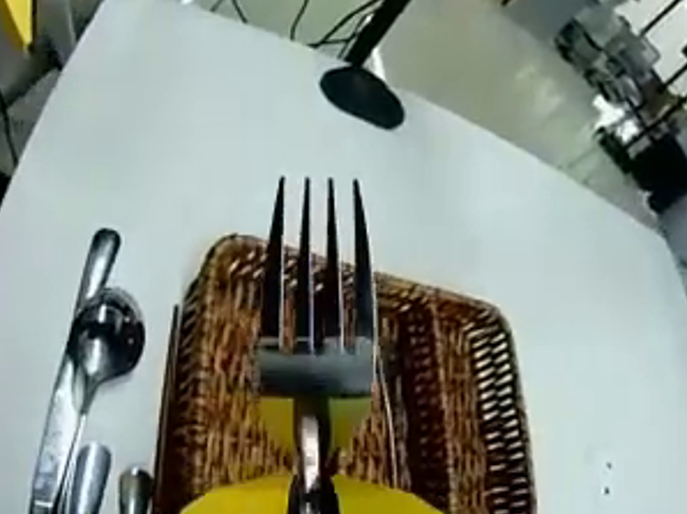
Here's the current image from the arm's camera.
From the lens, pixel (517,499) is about 12.7 inches away.
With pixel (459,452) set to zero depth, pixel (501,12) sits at 153.0 inches.
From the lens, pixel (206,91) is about 16.4 inches away.
